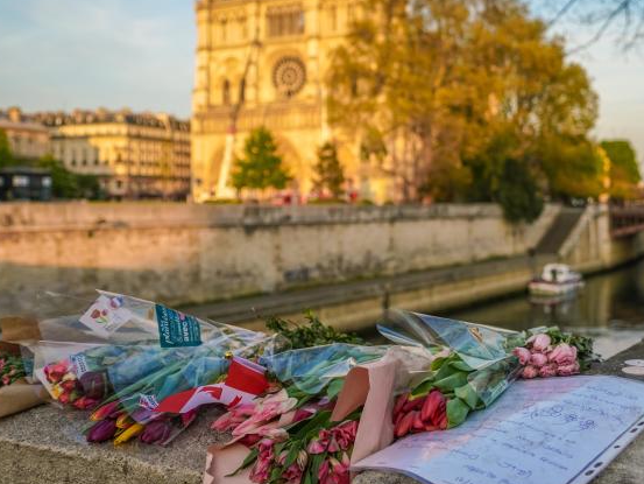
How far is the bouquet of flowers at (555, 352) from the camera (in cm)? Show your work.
Endpoints: (512, 353), (593, 346)
Physical size ≈ 26.8 cm
Apparent size = √((593 − 512)² + (353 − 346)²) = 81 px
Focal length ≈ 710 px
Distance = focal length × physical size ÷ apparent size = 710 × 26.8 ÷ 81 = 234.9 cm
